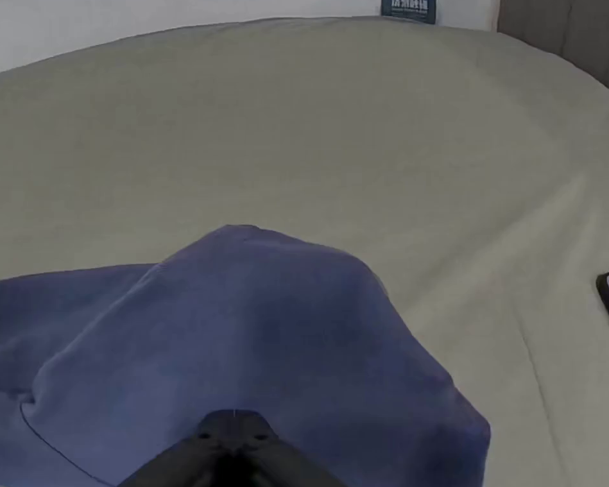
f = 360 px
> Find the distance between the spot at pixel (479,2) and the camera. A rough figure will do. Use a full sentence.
The z-distance from the camera to the spot at pixel (479,2) is 93 centimetres.
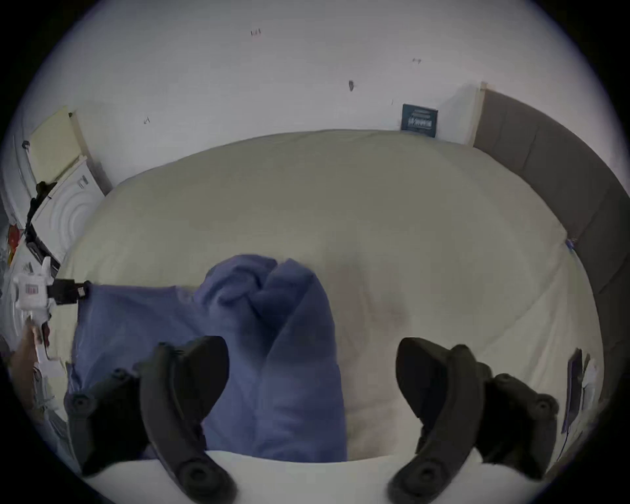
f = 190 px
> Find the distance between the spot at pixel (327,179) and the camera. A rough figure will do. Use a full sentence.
The z-distance from the camera to the spot at pixel (327,179) is 35 centimetres.
